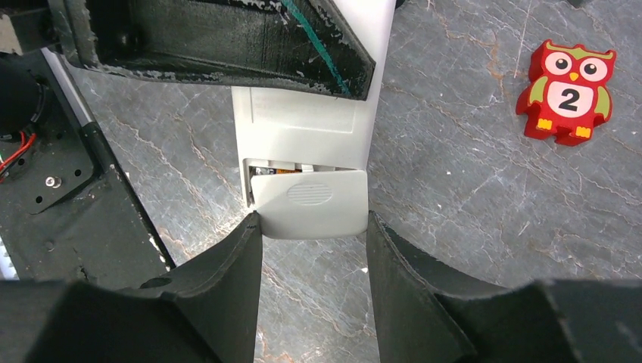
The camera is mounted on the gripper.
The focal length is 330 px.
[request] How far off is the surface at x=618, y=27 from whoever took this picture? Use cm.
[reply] 25.0 centimetres.
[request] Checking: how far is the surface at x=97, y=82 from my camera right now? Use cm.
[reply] 29.7 centimetres.
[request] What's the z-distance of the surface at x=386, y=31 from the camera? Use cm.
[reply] 10.2 centimetres.
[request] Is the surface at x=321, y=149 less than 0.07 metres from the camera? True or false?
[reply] False.
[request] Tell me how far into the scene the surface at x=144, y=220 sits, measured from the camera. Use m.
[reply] 0.271 metres.
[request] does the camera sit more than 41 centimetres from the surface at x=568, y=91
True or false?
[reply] False.
